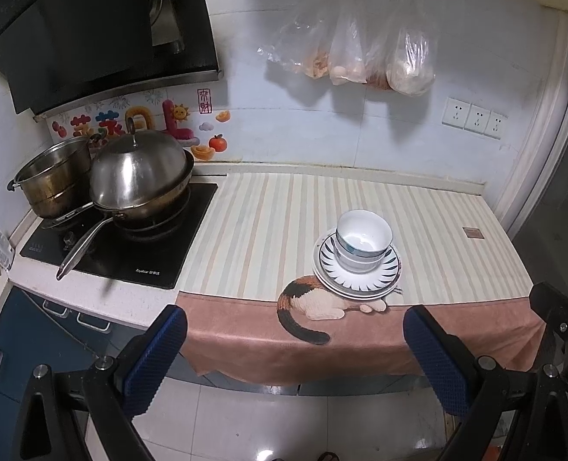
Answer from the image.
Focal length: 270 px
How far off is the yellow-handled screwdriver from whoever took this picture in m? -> no yellow-handled screwdriver in this image
depth of the point at (139,107)
Answer in m. -> 0.712
Would the point at (291,302) be more than 1.1 m from the camera in this shot? Return a boolean. -> false
Find the lidded wok and give the pixel. -> (141,182)
Point to the stove. -> (120,256)
